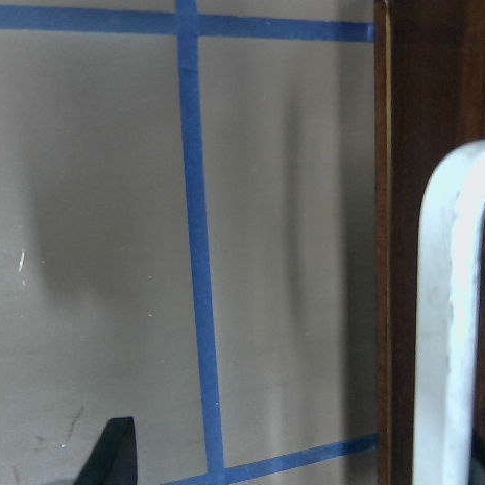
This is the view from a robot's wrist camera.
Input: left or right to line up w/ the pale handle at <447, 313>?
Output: right
